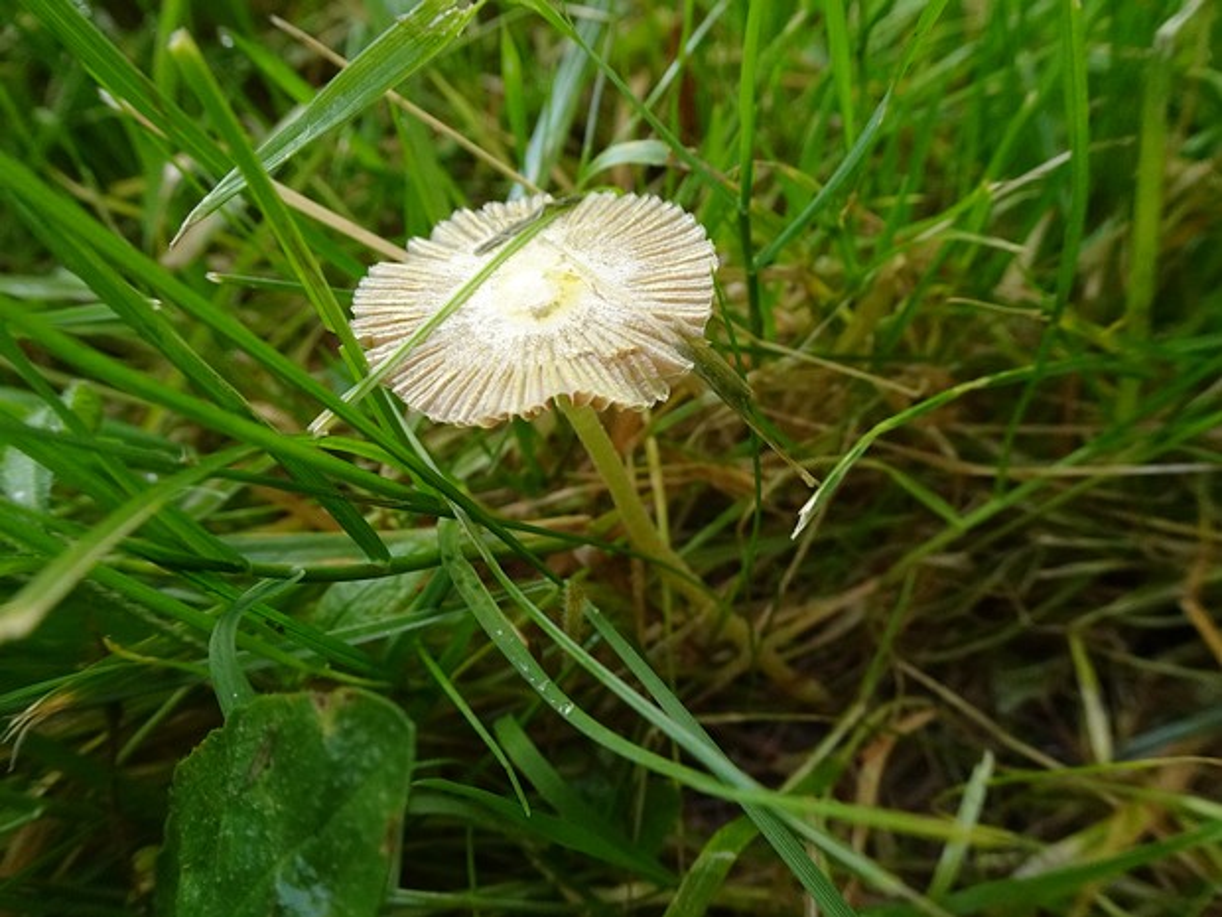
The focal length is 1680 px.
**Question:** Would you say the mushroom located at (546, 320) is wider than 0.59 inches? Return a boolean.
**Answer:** True

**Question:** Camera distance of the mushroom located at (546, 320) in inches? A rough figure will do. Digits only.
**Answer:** 6

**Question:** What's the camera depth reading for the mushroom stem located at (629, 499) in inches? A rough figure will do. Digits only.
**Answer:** 7

